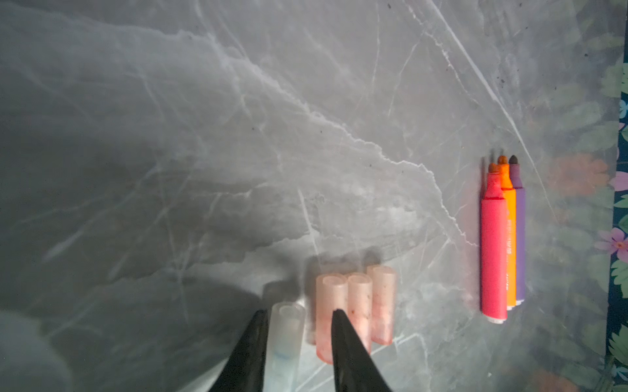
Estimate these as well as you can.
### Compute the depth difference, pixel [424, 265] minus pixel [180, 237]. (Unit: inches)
2.7 in

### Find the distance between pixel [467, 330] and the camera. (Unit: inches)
7.2 in

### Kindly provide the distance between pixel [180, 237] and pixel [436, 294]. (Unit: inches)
6.8 in

